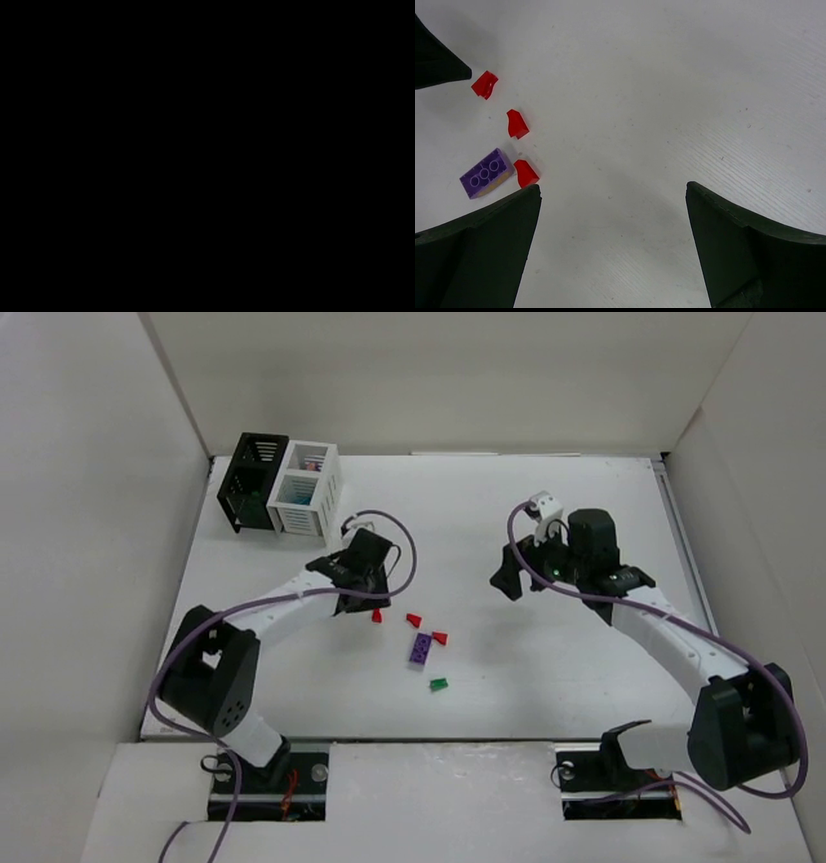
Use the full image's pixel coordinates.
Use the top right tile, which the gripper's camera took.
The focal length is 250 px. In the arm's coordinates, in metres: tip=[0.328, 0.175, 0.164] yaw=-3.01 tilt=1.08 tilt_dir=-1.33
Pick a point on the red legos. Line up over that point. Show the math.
Red legos: at (517, 123)
Where the gripper would land: (642, 196)
Offset right in the picture: about -0.151 m
Offset up in the picture: about 0.091 m
Picture right, in the arm's axes = (cos(yaw), sin(yaw)) = (cos(-3.01), sin(-3.01)) = (-0.991, -0.131)
Picture up, in the arm's axes = (-sin(yaw), cos(yaw)) = (0.131, -0.991)
Move = offset right * picture right + offset up * picture up = -0.151 * (-0.991, -0.131) + 0.091 * (0.131, -0.991) = (0.162, -0.070) m
Target = tip + move = (0.328, 0.175) + (0.162, -0.070) = (0.490, 0.105) m
Distance to move = sqrt(0.162^2 + (-0.070)^2) = 0.176 m
Lined up to begin with (within 0.02 m)? 0.176 >= 0.02, so no
